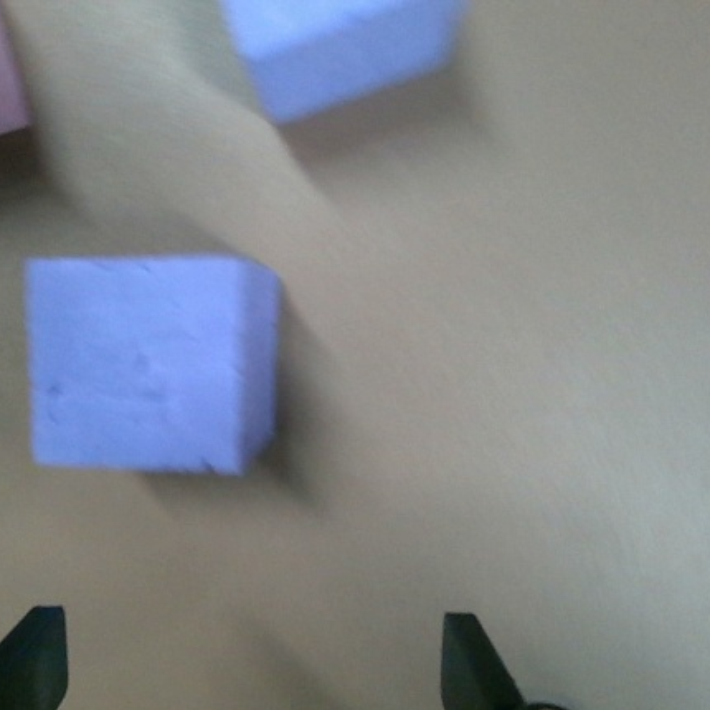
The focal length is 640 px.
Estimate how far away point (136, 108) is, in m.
0.22
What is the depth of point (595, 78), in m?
0.21
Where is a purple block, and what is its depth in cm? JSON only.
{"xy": [151, 364], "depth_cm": 17.5}
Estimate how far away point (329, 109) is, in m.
0.22
